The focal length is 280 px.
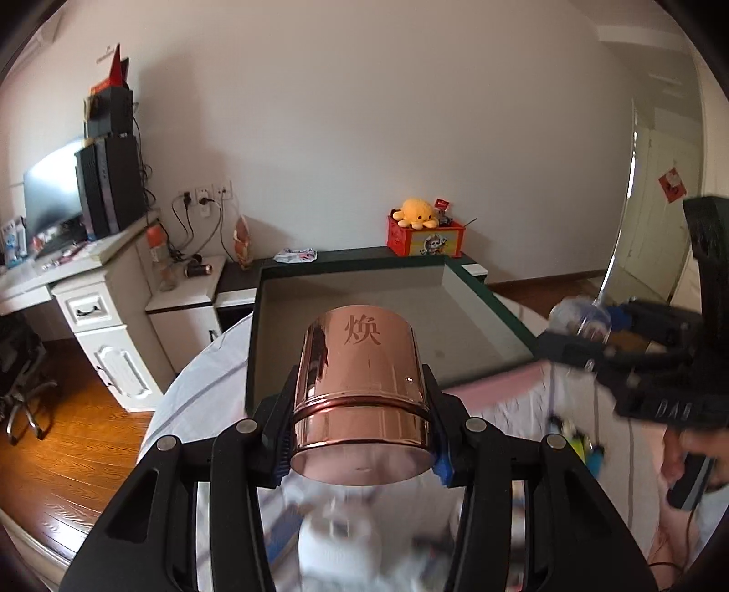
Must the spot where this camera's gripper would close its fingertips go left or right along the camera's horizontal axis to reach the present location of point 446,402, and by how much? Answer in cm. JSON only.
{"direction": "right", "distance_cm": 2.9}

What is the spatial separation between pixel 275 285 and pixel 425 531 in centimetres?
33.9

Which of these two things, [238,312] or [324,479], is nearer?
[324,479]

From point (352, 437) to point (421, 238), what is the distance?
1.236 meters

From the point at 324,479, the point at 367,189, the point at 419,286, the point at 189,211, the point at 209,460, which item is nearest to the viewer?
the point at 209,460

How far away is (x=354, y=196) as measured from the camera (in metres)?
1.265

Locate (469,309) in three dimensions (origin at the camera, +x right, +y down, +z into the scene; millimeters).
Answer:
(157, 14, 376)

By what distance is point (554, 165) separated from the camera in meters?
1.443

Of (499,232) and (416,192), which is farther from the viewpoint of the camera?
(499,232)

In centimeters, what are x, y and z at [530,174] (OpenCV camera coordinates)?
(111.2, -81.1, 143.7)

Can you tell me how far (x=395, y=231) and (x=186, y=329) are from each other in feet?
3.352

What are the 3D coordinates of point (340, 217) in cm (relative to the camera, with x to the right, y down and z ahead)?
(-8.7, -39.3, 129.8)

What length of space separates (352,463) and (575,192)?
247.6cm

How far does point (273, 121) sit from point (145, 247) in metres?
0.740

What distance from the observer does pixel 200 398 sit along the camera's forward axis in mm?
242

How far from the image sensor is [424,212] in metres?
1.177

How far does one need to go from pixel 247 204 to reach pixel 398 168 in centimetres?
73.3

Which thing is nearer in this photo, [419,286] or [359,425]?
[359,425]

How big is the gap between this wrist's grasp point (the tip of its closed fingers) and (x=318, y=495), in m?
0.127

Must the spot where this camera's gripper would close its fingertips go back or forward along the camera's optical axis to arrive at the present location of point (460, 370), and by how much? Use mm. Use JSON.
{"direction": "forward", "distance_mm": 156}

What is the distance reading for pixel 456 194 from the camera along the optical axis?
139.2 centimetres

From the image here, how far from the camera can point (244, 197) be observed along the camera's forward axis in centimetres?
112.2

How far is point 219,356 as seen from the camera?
0.980ft

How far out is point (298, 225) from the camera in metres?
1.262

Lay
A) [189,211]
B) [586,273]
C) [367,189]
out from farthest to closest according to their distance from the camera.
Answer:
1. [586,273]
2. [367,189]
3. [189,211]

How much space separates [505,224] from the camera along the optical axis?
1585 mm

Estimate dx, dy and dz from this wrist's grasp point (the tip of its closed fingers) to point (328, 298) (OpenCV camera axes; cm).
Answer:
(-4.3, -3.7, 27.4)
